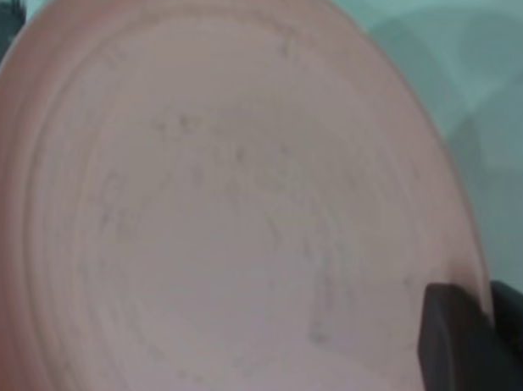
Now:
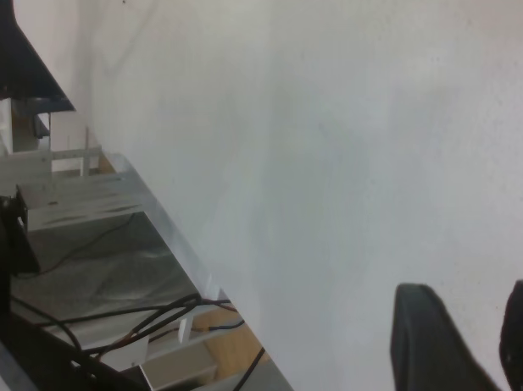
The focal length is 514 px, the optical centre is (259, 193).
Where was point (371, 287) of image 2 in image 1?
out of view
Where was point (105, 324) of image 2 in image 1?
out of view
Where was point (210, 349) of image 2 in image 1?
out of view
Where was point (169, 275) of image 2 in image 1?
out of view
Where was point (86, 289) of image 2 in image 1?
out of view
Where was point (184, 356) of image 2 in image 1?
out of view
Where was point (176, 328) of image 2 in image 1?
out of view
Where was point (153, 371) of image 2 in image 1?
out of view
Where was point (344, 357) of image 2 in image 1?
out of view
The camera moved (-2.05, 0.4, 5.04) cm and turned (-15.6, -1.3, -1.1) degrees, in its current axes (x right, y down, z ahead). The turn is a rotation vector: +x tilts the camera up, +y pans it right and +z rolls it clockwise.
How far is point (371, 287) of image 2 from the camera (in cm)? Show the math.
In image 1: out of view, so can't triangulate
Estimated depth: about 24.5 cm
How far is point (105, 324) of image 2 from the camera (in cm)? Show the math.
In image 1: out of view, so can't triangulate
Estimated depth: about 106.5 cm
